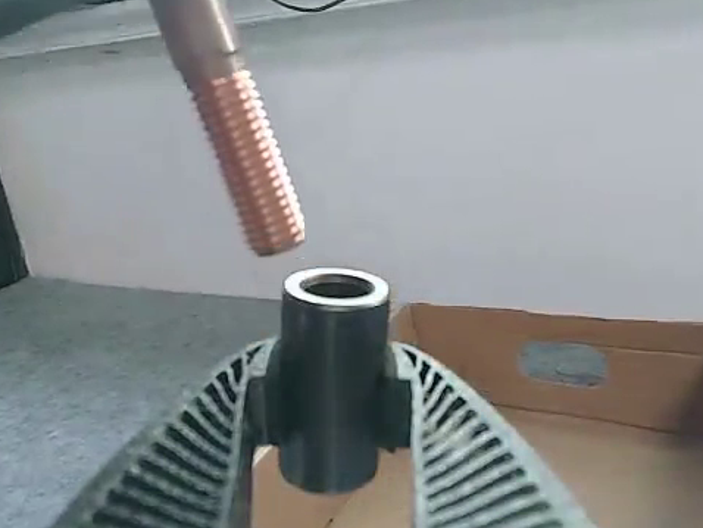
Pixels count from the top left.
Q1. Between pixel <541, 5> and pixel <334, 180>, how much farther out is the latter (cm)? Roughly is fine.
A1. 14

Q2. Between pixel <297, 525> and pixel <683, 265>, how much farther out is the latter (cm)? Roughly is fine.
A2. 13

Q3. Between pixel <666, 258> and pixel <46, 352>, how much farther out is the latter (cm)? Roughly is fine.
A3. 15

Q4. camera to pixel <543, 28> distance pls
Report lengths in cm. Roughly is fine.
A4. 42

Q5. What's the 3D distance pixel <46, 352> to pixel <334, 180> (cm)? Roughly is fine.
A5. 28

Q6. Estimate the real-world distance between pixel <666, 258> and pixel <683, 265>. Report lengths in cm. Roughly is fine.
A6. 1

